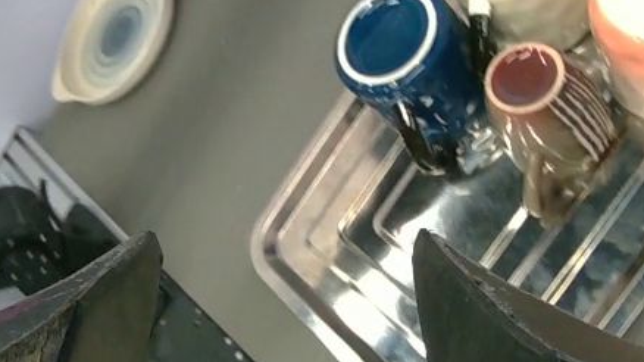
**Question:** If the gripper moved left, as seen from its wrist camera, would that carry it toward the blue mug?
**Answer:** no

**Question:** If the gripper slid straight sideways into the blue mug, which side of the blue mug, as the camera sees it, would take the hit, right or left?
**Answer:** left

